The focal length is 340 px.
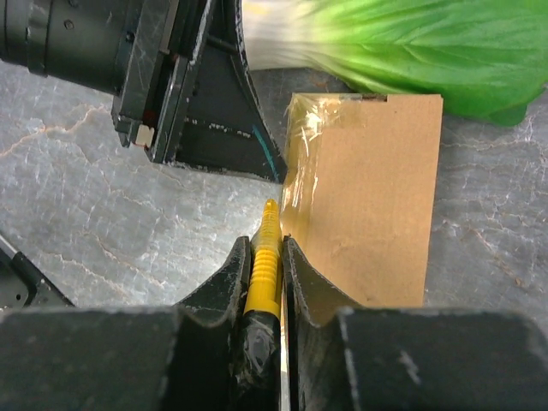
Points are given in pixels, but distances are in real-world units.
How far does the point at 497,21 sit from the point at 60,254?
399mm

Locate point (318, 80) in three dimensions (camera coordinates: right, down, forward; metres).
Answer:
(0.038, -0.103, 0.275)

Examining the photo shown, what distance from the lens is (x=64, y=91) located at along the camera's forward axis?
0.357 metres

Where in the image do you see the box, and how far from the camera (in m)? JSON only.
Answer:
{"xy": [377, 197], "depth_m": 0.204}

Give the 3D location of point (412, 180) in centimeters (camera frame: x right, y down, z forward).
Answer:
(8.4, -1.5, 19.9)

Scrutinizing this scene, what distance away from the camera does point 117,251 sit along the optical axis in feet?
1.038

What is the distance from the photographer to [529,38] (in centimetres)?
17.0

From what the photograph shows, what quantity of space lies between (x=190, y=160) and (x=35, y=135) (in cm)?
29.1

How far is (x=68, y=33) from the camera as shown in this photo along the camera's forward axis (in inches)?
5.49

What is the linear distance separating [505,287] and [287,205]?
0.157 m

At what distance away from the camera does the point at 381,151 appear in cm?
20.6

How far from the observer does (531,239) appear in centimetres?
22.1

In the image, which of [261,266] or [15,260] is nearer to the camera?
[261,266]

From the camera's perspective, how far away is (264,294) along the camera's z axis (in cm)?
9.6

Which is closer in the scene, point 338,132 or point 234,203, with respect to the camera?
point 338,132

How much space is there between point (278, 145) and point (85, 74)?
0.514ft

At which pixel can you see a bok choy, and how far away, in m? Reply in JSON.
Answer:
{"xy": [428, 43], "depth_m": 0.190}

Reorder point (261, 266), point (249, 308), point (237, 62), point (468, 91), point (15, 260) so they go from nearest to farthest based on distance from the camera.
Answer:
1. point (249, 308)
2. point (261, 266)
3. point (237, 62)
4. point (468, 91)
5. point (15, 260)

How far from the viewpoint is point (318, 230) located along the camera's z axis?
0.700ft
